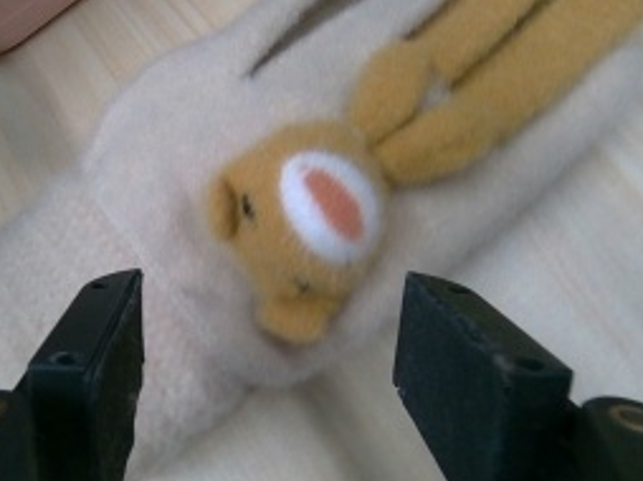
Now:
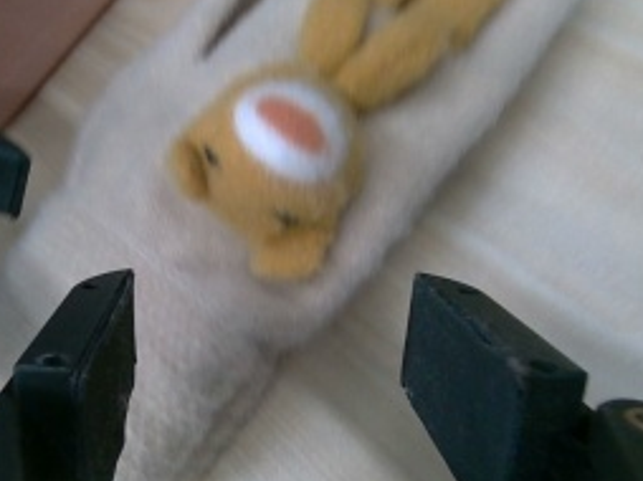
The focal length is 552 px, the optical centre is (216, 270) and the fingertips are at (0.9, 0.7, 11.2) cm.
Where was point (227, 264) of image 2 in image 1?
[232, 302]
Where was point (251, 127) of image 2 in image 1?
[296, 197]
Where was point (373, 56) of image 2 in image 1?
[420, 141]
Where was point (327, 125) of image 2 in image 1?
[366, 211]
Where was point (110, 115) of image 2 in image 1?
[143, 110]
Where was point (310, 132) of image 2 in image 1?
[350, 218]
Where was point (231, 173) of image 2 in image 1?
[265, 232]
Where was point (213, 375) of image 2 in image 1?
[199, 407]
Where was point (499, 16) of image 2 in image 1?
[540, 123]
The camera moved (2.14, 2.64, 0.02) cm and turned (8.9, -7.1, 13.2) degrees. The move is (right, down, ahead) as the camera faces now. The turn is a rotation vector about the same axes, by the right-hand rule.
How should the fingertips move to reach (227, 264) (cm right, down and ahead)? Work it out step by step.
Same point in image 1: (232, 302)
Lens distortion: small
Without the rotation = (232, 302) rotated by (-8.9, 7.1, -13.2) degrees = (319, 377)
Disparity in y = 377 − 264 = 113 px
Pixels from centre = 377 − 270 = 107 px
Depth = (focal length × move down − pixels from centre × move ahead) ÷ disparity = (552 × 2.64 − 107 × 0.02) ÷ 113 = (1457.28 − 2.14) ÷ 113 = 1455.14 ÷ 113 = 12.9 cm
Right of the camera = (x − centre x) × depth ÷ focal length = (227 − 216) × 12.9 ÷ 552 = 0.3 cm
Down from the camera = (y − centre y) × depth ÷ focal length = (264 − 270) × 12.9 ÷ 552 = -0.1 cm
Offset = (right, down, depth) − fingertips = (0.3, -0.1, 12.9) − (0.9, 0.7, 11.2) = (-0.6, -0.8, 1.7) cm
Between the fingers? no
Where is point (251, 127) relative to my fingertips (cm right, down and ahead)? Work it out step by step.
Same point in image 1: (296, 197)
Lens distortion: small
Without the rotation = (296, 197) rotated by (-8.9, 7.1, -13.2) degrees = (356, 257)
Disparity in y = 257 − 127 = 130 px
Pixels from centre = 257 − 270 = -13 px
Depth = (focal length × move down − pixels from centre × move ahead) ÷ disparity = (552 × 2.64 − (-13) × 0.02) ÷ 130 = (1457.28 − (-0.26)) ÷ 130 = 1457.54 ÷ 130 = 11.2 cm
Right of the camera = (x − centre x) × depth ÷ focal length = (251 − 216) × 11.2 ÷ 552 = 0.7 cm
Down from the camera = (y − centre y) × depth ÷ focal length = (127 − 270) × 11.2 ÷ 552 = -2.9 cm
Offset = (right, down, depth) − fingertips = (0.7, -2.9, 11.2) − (0.9, 0.7, 11.2) = (-0.2, -3.6, 0.0) cm
Between the fingers? no
